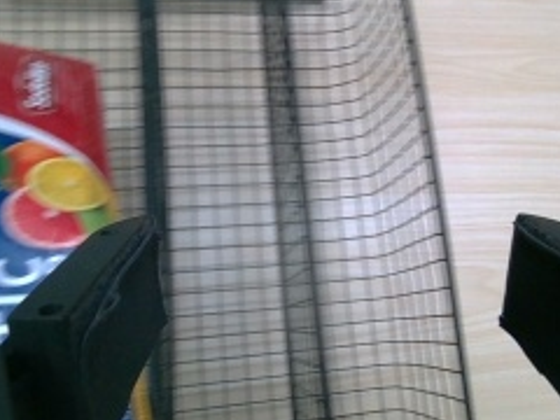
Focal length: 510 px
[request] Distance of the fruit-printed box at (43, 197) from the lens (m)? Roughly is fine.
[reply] The depth is 0.19 m.
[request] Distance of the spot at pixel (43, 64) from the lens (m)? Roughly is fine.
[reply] The depth is 0.25 m.
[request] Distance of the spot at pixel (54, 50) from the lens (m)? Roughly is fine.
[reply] The depth is 0.35 m.
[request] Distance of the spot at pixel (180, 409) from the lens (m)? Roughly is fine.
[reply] The depth is 0.31 m.
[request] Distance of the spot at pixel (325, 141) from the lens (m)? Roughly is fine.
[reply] The depth is 0.37 m.
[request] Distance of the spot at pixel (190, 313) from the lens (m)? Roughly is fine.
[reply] The depth is 0.33 m.
